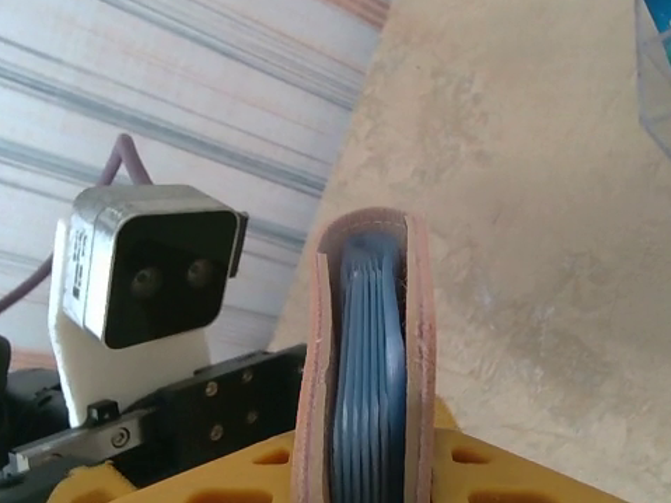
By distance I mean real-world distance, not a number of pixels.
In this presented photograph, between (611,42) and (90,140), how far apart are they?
1.708ft

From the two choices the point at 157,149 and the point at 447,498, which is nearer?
the point at 447,498

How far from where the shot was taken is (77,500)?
0.399 ft

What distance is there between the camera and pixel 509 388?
30.2 cm

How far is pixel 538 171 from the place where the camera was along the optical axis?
32.7 cm

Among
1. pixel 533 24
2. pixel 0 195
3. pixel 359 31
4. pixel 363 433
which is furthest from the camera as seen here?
pixel 359 31

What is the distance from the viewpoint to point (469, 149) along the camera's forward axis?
0.399 meters

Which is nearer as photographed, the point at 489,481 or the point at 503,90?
the point at 489,481

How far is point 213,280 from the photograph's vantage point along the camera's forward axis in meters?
0.178

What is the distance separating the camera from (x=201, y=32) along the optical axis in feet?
2.030

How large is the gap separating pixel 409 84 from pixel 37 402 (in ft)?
1.357

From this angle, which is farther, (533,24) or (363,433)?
(533,24)

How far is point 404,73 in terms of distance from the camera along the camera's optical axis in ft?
1.756

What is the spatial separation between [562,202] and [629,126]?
0.171 feet

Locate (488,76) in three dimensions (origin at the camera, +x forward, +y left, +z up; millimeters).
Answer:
(403, -114, 130)

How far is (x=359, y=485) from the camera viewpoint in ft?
0.212

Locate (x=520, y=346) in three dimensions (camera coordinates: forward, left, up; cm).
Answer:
(30.3, -10.4, -5.3)

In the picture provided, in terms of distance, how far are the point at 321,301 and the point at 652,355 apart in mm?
209

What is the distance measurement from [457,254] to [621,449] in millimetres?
173

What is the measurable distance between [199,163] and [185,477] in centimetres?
60.9

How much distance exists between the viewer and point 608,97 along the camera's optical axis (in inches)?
11.52

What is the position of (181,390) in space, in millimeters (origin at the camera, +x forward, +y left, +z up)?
(172, 47, -43)

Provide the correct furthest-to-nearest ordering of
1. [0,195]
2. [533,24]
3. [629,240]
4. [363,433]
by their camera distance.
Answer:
1. [0,195]
2. [533,24]
3. [629,240]
4. [363,433]
